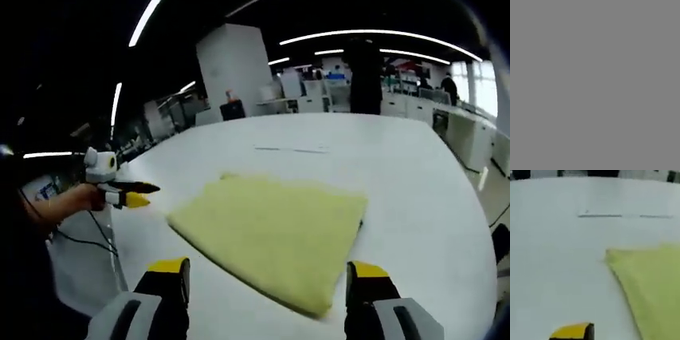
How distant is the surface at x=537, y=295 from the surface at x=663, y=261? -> 22.1 centimetres
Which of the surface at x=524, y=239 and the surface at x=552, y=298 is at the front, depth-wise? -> the surface at x=552, y=298
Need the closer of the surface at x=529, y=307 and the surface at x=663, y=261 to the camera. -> the surface at x=529, y=307
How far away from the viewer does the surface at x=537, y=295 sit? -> 24.3 centimetres
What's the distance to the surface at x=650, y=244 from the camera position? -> 34.7 centimetres
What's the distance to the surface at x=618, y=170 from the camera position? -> 198.3 centimetres
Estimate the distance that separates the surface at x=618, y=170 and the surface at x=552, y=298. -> 208.6 centimetres
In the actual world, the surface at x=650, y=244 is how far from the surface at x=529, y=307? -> 26.2 centimetres
